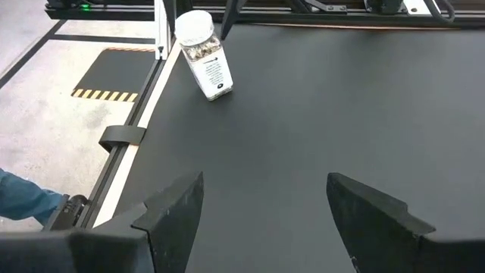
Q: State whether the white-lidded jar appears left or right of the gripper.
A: Left
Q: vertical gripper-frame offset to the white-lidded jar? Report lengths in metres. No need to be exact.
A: 0.06 meters up
